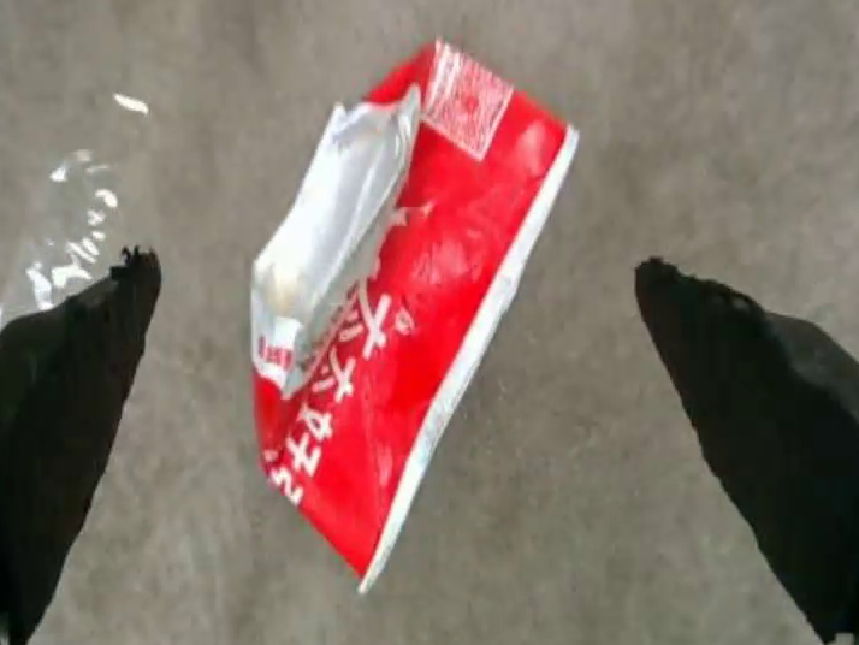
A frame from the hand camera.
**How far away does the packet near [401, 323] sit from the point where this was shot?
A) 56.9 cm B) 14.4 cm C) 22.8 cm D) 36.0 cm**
C)

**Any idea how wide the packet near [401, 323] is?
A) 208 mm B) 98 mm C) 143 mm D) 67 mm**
B)

